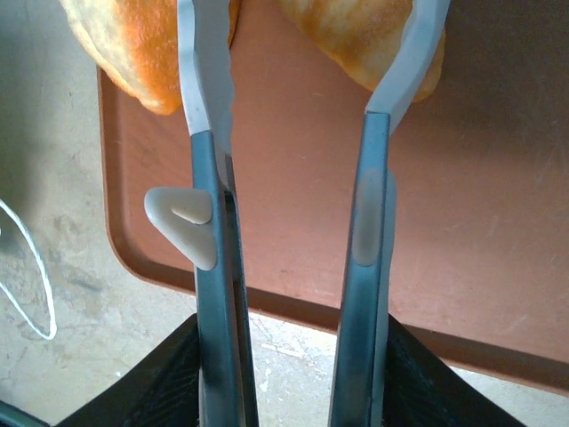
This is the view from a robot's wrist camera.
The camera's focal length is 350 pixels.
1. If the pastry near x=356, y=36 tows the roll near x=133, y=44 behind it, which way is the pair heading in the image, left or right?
right
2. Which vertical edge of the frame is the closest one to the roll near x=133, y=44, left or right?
left
